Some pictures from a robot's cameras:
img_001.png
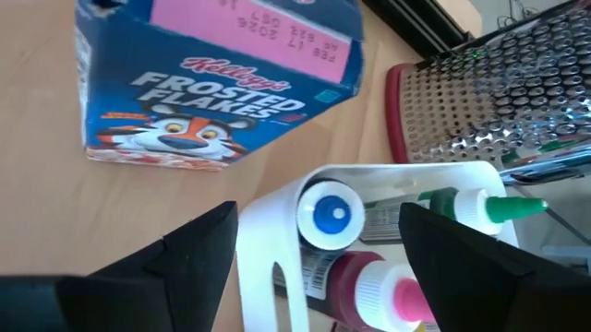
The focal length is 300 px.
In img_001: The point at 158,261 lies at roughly 0.063 meters from the camera.
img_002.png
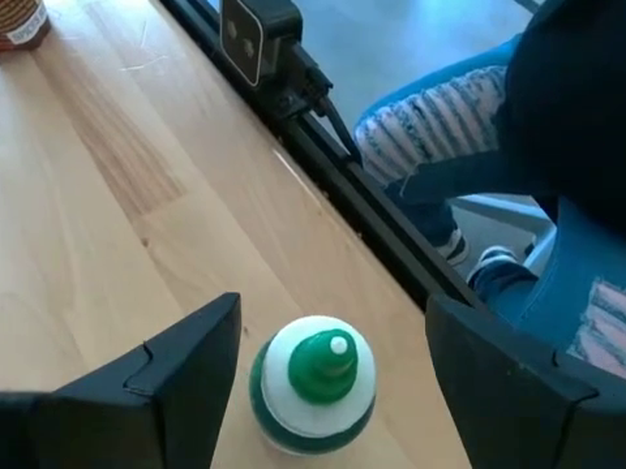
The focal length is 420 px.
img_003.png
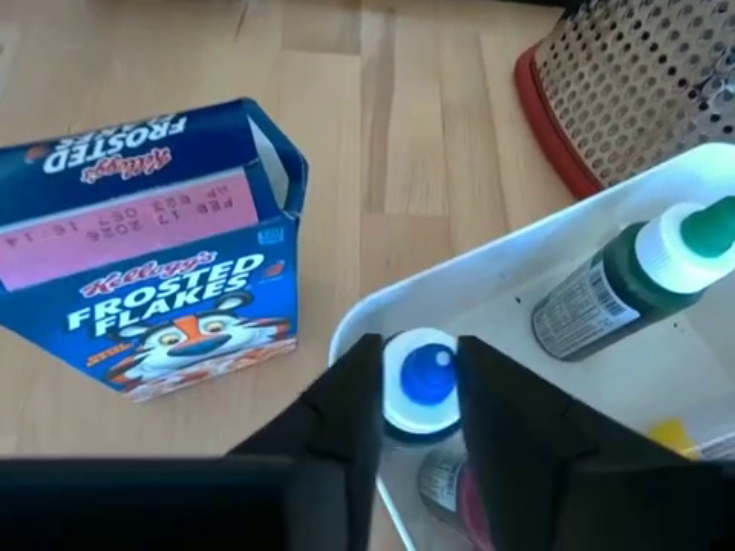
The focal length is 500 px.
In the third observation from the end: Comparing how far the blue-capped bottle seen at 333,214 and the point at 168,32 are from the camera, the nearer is the point at 168,32.
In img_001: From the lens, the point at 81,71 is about 0.088 meters away.
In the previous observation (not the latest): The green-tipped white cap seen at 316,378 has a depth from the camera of 0.091 meters.
